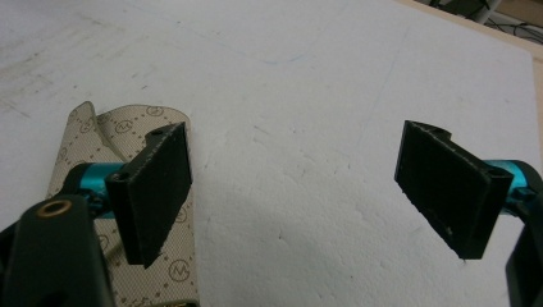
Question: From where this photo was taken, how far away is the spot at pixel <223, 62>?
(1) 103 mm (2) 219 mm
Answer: 2

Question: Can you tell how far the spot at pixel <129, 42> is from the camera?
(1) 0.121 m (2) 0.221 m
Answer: 2

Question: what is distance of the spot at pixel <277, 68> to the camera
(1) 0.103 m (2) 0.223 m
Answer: 2

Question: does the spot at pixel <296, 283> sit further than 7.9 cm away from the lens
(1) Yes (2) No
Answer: 1

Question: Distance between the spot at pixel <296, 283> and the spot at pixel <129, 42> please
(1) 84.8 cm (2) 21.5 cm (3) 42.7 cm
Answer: 2

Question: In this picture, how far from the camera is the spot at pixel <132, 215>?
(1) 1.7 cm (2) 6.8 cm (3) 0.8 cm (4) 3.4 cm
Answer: 2

